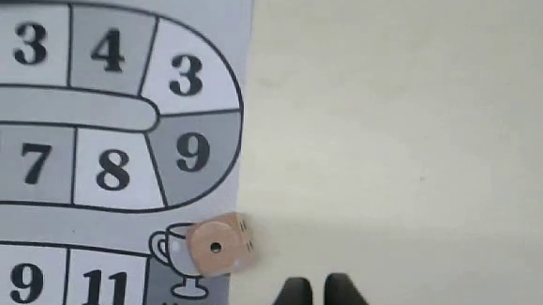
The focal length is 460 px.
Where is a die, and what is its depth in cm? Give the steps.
Location: (219, 241)
Opposite edges: (190, 253), (249, 237)
Apparent size = sqrt((249 - 190)^2 + (253 - 237)^2) = 61 px
Physical size ≈ 3.2 cm
Depth = focal length * physical size / apparent size = 460 * 3.2 / 61 = 24.1 cm
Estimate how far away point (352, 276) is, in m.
0.268
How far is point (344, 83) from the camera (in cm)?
26.2
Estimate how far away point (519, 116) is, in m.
0.260
